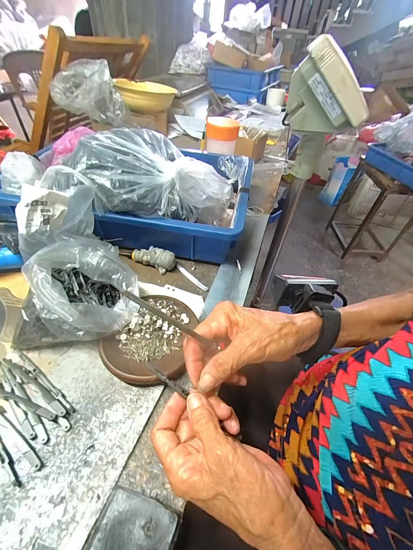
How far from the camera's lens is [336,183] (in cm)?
169.2

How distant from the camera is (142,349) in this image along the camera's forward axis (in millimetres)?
286

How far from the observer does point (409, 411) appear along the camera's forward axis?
189 millimetres

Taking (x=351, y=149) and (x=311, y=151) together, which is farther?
(x=351, y=149)

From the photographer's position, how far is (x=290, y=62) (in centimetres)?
212.2

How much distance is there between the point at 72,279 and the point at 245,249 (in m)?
0.27

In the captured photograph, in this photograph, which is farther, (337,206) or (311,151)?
(337,206)

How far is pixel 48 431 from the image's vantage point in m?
0.24

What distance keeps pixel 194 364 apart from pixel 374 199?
1.86m

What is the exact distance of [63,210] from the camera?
11.92 inches

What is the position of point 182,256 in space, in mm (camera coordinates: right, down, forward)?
(-38, -30, 410)

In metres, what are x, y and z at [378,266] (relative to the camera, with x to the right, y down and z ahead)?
(0.956, -0.047, 1.392)

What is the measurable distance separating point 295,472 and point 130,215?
36.6cm

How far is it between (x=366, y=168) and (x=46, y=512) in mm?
1541

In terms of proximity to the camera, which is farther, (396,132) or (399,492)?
(396,132)

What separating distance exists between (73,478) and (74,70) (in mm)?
801

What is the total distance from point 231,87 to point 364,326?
1283 millimetres

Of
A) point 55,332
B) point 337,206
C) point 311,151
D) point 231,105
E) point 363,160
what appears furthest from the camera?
point 337,206

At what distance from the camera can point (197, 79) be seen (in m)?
1.14

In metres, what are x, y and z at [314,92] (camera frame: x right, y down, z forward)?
(0.190, -0.323, 0.443)

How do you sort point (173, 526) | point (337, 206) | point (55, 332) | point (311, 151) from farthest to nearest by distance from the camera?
point (337, 206) > point (311, 151) > point (55, 332) > point (173, 526)

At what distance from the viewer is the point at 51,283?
0.26 meters

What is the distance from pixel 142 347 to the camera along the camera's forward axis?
28.7cm
